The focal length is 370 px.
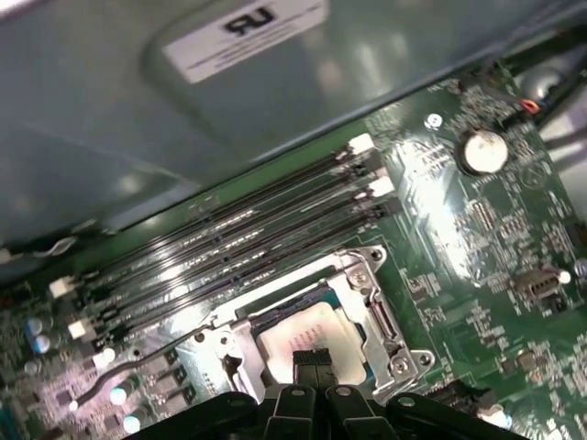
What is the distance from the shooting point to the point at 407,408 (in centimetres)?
10.2

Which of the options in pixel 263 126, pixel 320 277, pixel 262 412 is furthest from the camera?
pixel 320 277

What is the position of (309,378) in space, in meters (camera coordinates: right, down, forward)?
(0.006, 0.055, 0.128)

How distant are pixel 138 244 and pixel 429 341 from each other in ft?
0.487

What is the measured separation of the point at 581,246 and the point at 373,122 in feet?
0.375

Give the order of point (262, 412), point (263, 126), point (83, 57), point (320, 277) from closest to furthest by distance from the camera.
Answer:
1. point (83, 57)
2. point (262, 412)
3. point (263, 126)
4. point (320, 277)

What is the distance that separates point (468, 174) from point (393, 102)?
50 millimetres

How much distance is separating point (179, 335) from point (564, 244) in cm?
19.2

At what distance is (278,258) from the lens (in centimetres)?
17.4

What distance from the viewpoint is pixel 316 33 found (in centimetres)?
7.6

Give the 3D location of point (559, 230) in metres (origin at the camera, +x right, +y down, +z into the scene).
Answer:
(0.129, 0.003, 0.174)

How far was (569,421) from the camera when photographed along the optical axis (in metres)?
0.175

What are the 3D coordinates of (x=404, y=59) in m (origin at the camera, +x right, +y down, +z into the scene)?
(0.039, -0.056, 0.123)

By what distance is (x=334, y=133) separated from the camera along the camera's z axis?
17.3 cm

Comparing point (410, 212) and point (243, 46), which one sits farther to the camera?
point (410, 212)

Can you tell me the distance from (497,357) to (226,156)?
15.8 cm

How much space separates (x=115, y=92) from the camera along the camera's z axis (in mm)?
65

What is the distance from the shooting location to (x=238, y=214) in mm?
174

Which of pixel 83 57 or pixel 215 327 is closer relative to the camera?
pixel 83 57

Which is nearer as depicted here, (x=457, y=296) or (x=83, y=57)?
(x=83, y=57)

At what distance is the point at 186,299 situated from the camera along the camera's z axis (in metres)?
0.175

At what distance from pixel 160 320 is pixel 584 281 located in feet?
0.674

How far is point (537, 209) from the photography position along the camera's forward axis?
6.84 inches
